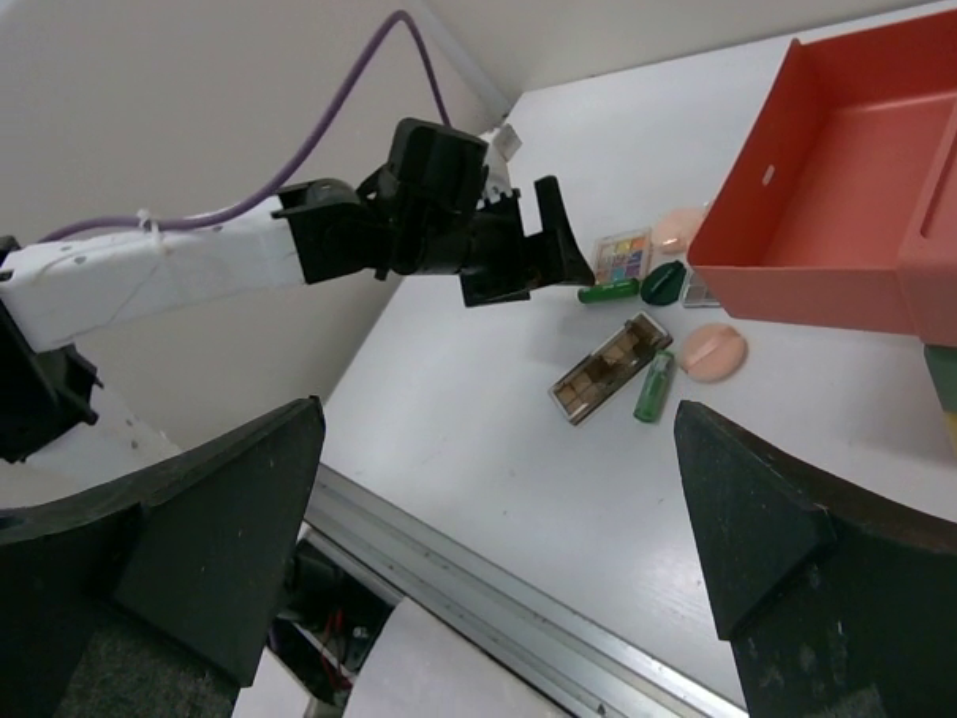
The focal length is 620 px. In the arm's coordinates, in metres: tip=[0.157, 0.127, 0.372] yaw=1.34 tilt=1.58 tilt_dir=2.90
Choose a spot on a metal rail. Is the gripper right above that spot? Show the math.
Metal rail: pixel (522, 589)
Spot straight below the gripper: (857, 688)
Error right in the picture ≈ -0.246 m
Error up in the picture ≈ 0.106 m
Picture right, in the arm's axes = (cos(yaw), sin(yaw)) = (cos(1.34), sin(1.34)) = (0.229, 0.973)
Picture up, in the arm's axes = (-sin(yaw), cos(yaw)) = (-0.973, 0.229)
Move = error right · picture right + error up · picture up = -0.246 · (0.229, 0.973) + 0.106 · (-0.973, 0.229) = (-0.159, -0.215) m
New position = tip + move = (0.157, 0.127) + (-0.159, -0.215) = (-0.002, -0.088) m
Length of the move = √((-0.159)² + (-0.215)²) = 0.267 m
Lined up (within 0.02 m)? 0.267 ≥ 0.02, so no
